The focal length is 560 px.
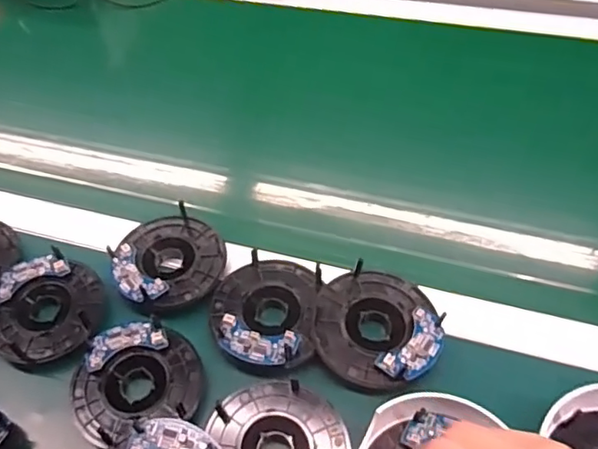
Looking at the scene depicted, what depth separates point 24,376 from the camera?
1.550ft

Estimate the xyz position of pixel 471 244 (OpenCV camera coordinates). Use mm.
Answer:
(156, 21, 532)

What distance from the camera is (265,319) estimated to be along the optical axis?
0.471 meters

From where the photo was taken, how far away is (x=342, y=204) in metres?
0.562

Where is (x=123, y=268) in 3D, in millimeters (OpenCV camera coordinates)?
(-155, 40, 483)

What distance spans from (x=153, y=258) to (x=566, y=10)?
0.739 m

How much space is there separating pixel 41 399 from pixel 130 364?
4.21 inches

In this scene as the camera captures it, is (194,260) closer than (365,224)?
Yes

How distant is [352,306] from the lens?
18.23 inches

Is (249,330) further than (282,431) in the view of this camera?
Yes

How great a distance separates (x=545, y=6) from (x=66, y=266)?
0.802 metres

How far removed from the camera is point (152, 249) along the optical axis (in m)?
0.506

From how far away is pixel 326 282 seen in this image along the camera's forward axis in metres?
0.477

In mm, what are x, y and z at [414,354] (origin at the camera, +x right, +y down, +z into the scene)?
(86, 100, 431)

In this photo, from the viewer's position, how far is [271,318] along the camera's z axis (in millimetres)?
472

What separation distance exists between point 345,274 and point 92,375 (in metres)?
0.224

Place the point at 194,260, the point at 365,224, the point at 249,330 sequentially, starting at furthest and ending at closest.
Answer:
the point at 365,224 > the point at 194,260 > the point at 249,330

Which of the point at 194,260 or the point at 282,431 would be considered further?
the point at 194,260

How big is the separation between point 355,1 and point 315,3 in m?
0.066

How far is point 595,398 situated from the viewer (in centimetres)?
39.9

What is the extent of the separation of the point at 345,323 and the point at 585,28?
68.8 cm

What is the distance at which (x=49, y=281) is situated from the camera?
47.9 centimetres

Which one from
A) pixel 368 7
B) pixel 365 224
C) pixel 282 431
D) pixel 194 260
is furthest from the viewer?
pixel 368 7
